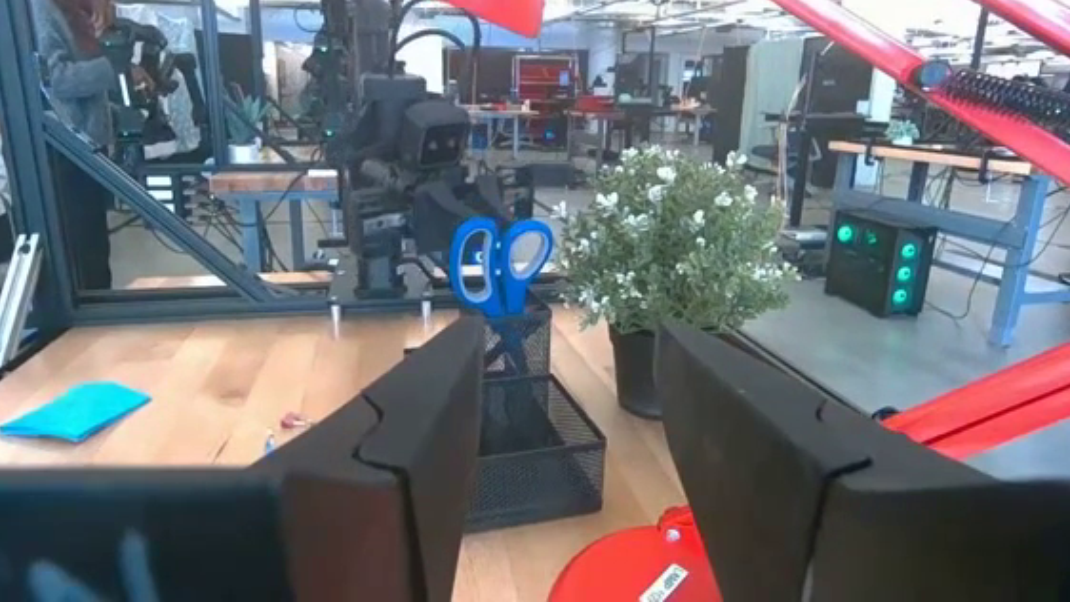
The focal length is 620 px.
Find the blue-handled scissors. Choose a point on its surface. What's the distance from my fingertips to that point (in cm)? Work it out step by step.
Where the fingertips would meet: at (568, 361), depth ≈ 10.9 cm
Blue-handled scissors: at (499, 298), depth ≈ 45.9 cm
Ahead = object depth - fingertip depth = 45.9 - 10.9 = 35.0 cm
Right of the fingertips ≈ -1.6 cm
Down from the fingertips ≈ 1.3 cm
Distance = sqrt(ahead^2 + right^2 + down^2) = sqrt(35.0^2 + (-1.6)^2 + 1.3^2) = 35.1 cm
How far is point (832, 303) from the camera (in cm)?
341.9
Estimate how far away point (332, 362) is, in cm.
62.7
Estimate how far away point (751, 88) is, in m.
4.13
